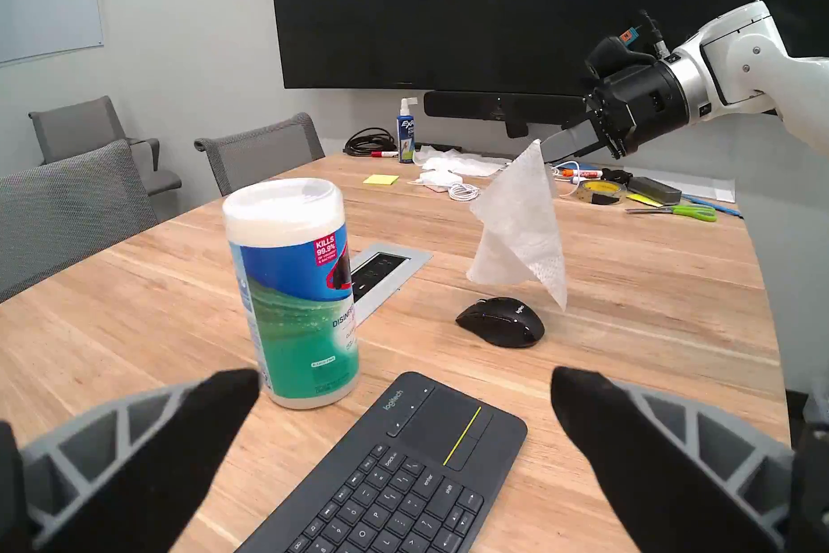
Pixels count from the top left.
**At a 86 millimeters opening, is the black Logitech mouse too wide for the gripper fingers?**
no

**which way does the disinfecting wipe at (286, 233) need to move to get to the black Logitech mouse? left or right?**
right

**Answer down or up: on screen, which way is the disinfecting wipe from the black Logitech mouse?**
up

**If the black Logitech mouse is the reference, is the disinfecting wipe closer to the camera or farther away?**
closer

